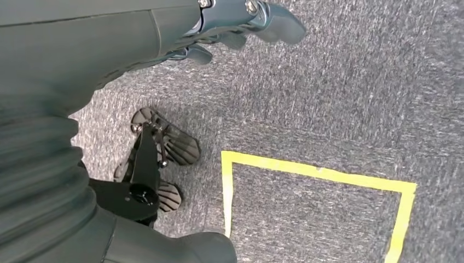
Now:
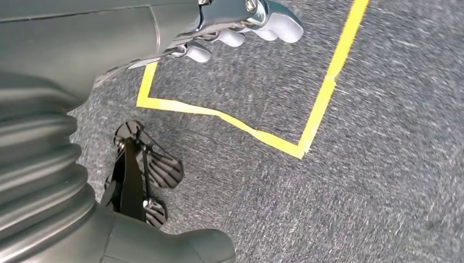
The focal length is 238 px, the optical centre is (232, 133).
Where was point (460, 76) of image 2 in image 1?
out of view
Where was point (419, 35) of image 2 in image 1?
out of view
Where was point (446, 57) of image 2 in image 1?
out of view
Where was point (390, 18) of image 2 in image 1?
out of view
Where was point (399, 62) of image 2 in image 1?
out of view
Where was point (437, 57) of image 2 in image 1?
out of view
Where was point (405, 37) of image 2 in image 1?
out of view
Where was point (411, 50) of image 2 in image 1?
out of view
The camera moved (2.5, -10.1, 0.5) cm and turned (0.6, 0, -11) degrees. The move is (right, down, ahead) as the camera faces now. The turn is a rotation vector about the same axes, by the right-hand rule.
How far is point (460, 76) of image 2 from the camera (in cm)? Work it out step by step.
In image 1: out of view, so can't triangulate
Estimated depth ≈ 46.9 cm
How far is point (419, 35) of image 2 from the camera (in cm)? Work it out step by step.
In image 1: out of view, so can't triangulate
Estimated depth ≈ 46.8 cm
